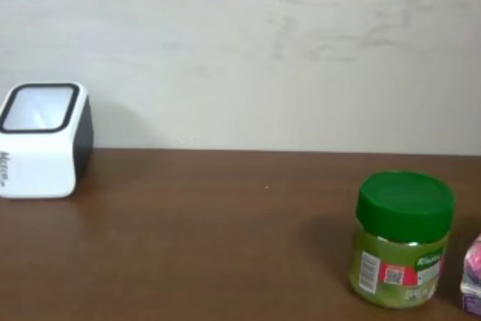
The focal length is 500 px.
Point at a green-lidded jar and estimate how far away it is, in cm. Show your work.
Location: (406, 202)
Edges: (389, 307), (411, 172)
Apparent span = sqrt((411 - 389)**2 + (307 - 172)**2) = 137 px
Physical span ~ 10.0 cm
Distance = focal length * physical span / apparent span = 500 * 10.0 / 137 = 36.5 cm
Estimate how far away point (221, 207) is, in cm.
50.1
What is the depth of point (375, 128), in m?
0.613
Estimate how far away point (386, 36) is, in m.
0.561
